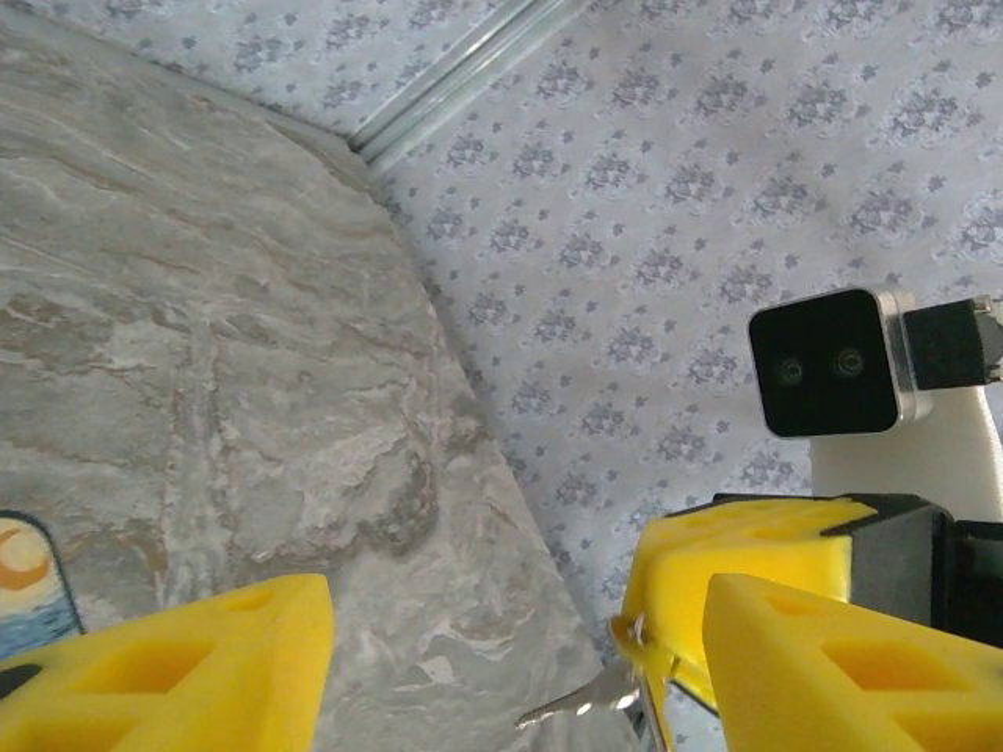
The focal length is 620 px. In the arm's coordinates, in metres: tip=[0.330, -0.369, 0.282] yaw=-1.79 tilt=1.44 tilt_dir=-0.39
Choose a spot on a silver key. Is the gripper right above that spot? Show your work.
Silver key: at (615, 690)
Where the gripper would land: below the picture
Gap right in the picture: about 0.054 m
Gap up in the picture: about 0.012 m
Picture right, in the arm's axes = (cos(yaw), sin(yaw)) = (cos(-1.79), sin(-1.79)) = (-0.217, -0.976)
Picture up, in the arm's axes = (-sin(yaw), cos(yaw)) = (0.976, -0.217)
Move = gap right * picture right + gap up * picture up = 0.054 * (-0.217, -0.976) + 0.012 * (0.976, -0.217) = (0.000, -0.055) m
Target = tip + move = (0.330, -0.369) + (0.000, -0.055) = (0.330, -0.424) m
Length of the move = sqrt(0.000^2 + (-0.055)^2) = 0.055 m
Lined up (within 0.02 m)? 0.055 >= 0.02, so no
